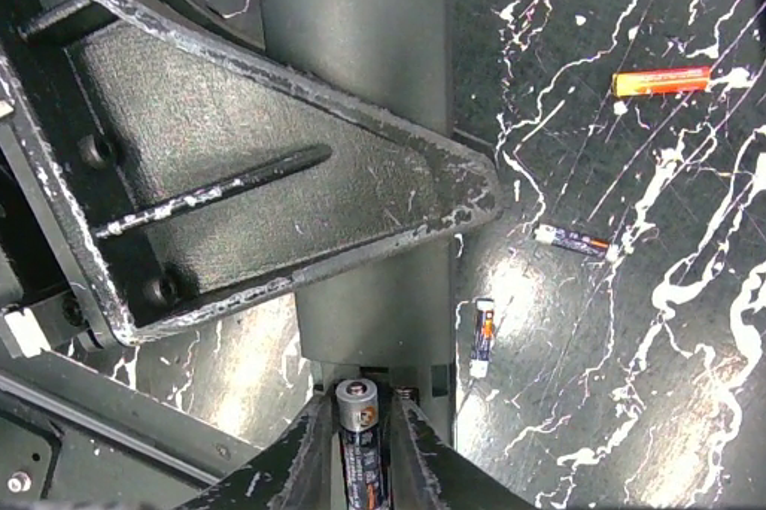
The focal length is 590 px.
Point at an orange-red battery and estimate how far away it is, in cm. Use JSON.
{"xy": [680, 79], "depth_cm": 28.5}
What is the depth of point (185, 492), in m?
0.377
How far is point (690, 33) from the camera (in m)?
0.288
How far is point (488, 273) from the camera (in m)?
0.324
